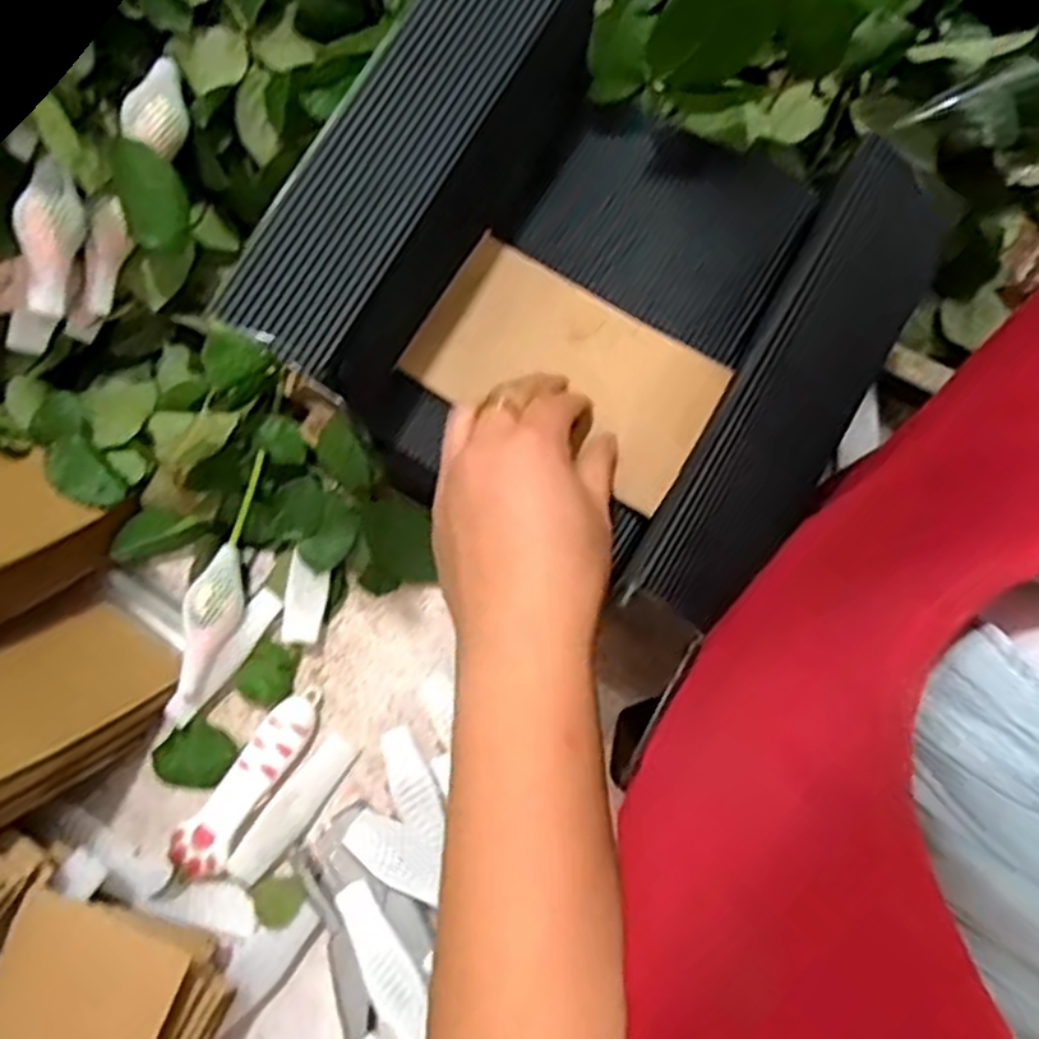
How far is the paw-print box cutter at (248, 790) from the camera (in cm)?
49.1
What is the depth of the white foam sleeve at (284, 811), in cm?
47.6
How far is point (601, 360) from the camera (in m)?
0.403
